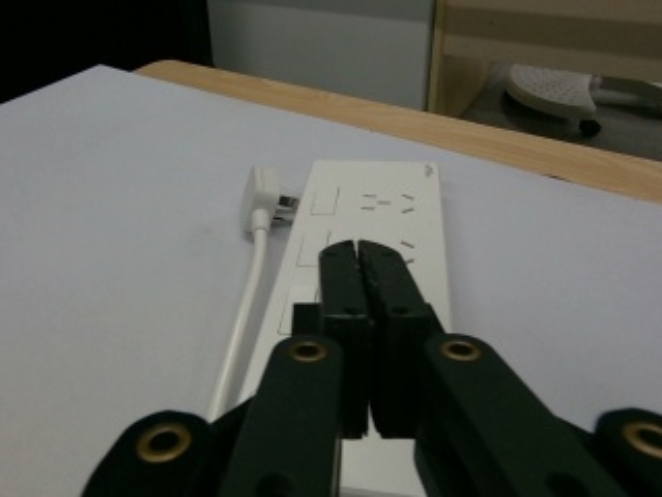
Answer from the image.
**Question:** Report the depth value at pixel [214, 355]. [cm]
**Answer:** approx. 22.2 centimetres

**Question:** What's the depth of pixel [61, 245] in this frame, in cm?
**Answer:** approx. 29.4 centimetres

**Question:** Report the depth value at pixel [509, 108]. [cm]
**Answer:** approx. 177.0 centimetres

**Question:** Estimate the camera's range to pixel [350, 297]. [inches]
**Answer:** approx. 3.2 inches

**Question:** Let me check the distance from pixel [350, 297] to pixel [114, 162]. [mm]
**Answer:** approx. 359 millimetres

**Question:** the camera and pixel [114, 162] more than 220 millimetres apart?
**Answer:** yep

